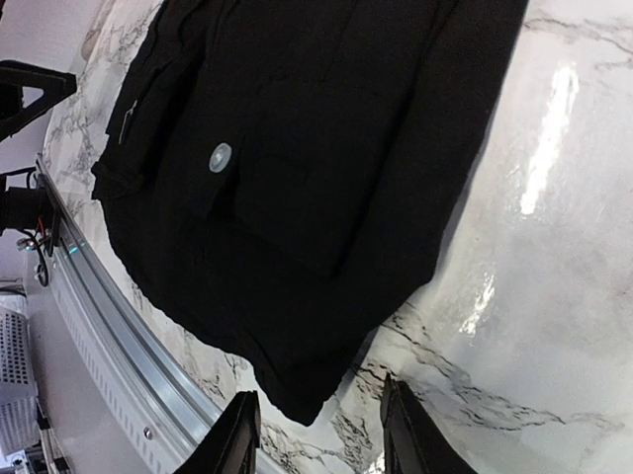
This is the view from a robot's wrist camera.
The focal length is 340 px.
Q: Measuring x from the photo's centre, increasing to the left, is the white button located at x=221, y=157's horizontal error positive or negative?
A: positive
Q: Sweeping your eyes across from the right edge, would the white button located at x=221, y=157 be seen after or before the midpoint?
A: after
